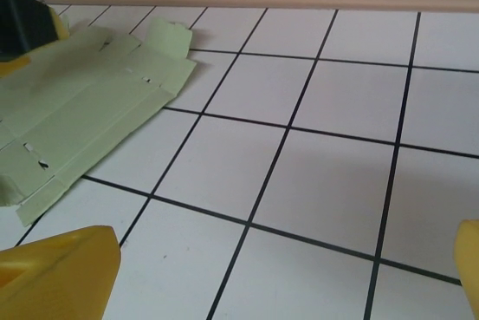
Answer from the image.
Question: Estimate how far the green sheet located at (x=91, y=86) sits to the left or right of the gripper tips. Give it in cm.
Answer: 24.5 cm to the left

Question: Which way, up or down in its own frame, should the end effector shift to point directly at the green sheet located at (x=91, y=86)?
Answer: down

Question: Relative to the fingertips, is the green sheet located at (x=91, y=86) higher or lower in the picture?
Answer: higher

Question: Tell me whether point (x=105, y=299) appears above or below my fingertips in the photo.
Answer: below

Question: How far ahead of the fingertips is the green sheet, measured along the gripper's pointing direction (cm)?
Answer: 34.4 cm

